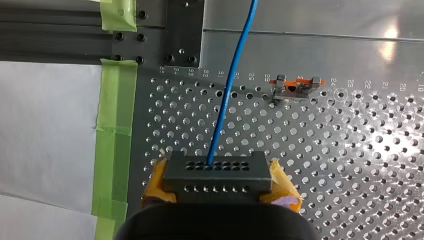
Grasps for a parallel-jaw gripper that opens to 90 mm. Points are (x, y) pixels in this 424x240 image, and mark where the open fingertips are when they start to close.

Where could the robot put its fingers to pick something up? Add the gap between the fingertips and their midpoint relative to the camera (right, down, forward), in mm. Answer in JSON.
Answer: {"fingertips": [[289, 105], [294, 67]], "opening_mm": 31, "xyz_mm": [65, -34, 248]}

